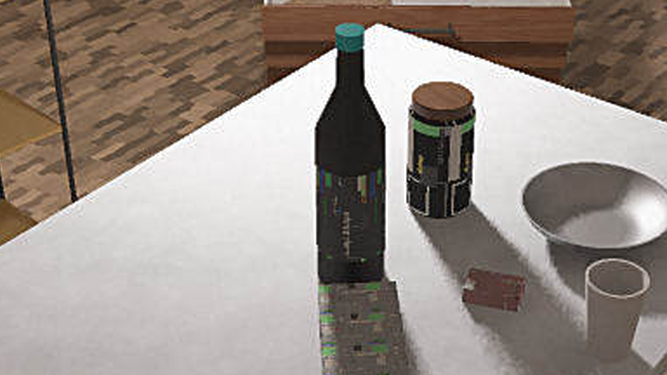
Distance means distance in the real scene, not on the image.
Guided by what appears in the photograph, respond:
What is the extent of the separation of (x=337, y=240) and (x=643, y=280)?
0.328m

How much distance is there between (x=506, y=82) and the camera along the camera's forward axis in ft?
6.151

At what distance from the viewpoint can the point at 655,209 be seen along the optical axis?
1.567 meters

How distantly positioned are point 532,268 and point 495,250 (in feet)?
0.169

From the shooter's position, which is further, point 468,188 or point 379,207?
point 468,188

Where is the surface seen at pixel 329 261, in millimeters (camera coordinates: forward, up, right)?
(1463, -80, -4)

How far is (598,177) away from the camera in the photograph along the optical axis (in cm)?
161.9

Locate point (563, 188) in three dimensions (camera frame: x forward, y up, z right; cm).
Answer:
(161.3, -0.1, 28.0)

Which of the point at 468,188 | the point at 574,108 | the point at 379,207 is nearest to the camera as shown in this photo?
the point at 379,207

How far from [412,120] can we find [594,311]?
334mm

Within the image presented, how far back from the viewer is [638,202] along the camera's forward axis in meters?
1.590

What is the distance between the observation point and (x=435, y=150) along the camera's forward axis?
153.4 cm

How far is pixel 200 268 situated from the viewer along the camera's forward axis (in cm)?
151.6

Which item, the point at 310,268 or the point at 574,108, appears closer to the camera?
the point at 310,268

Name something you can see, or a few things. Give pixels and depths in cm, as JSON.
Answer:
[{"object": "cup", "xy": [614, 311], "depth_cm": 132.1}, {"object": "bowl", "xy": [598, 207], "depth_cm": 160.1}, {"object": "box", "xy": [494, 290], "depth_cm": 144.0}]

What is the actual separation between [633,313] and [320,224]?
0.349m

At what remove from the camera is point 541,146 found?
1.729 meters

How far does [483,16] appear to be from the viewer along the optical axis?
112.04 inches
